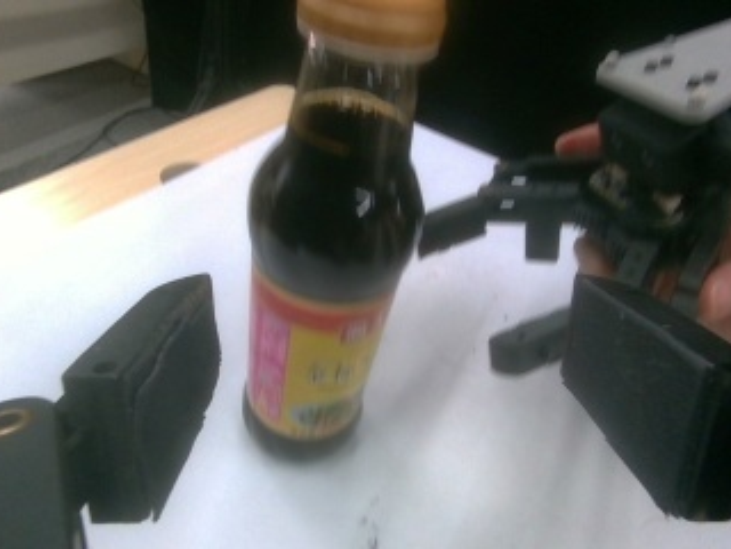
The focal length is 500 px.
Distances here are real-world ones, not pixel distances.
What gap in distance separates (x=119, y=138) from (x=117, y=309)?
1.587 meters

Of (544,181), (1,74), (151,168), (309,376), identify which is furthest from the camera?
(1,74)

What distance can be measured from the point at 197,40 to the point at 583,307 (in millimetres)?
1647

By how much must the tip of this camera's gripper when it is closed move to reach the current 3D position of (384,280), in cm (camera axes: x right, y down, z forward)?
(0.3, -0.5, 6.6)

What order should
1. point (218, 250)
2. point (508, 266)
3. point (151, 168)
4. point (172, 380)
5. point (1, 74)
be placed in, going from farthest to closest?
1. point (1, 74)
2. point (151, 168)
3. point (508, 266)
4. point (218, 250)
5. point (172, 380)

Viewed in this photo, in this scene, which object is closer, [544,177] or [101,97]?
[544,177]

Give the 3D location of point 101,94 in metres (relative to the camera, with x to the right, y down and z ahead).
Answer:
(-1.012, -0.688, 1.847)

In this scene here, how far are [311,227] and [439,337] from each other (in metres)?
0.217

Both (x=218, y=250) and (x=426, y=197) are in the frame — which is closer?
(x=218, y=250)

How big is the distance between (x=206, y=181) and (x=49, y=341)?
19.9cm

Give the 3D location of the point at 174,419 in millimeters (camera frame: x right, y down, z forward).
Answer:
(-30, 23, 76)

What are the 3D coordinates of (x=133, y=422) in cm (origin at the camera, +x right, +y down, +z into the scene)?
(-3.1, 1.9, 6.4)

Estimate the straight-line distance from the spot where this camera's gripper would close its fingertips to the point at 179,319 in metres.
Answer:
0.049

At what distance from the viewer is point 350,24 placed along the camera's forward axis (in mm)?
123

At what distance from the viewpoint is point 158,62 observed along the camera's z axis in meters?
1.598

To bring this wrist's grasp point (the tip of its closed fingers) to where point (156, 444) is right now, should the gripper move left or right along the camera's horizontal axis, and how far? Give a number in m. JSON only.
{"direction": "left", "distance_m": 0.035}

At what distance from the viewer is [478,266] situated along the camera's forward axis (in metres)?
0.423

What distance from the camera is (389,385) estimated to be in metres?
0.318

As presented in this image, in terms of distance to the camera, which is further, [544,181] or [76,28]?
[76,28]

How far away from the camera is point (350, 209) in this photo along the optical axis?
0.158 m

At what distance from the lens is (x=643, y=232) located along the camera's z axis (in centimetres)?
21.9

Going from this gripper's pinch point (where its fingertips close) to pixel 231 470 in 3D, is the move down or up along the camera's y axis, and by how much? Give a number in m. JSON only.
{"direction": "down", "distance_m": 0.096}

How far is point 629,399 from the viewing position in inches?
3.16

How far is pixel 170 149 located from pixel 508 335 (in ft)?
1.407

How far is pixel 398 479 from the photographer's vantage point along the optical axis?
274 millimetres

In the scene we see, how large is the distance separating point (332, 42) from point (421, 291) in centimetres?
27.6

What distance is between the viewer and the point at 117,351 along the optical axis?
67 mm
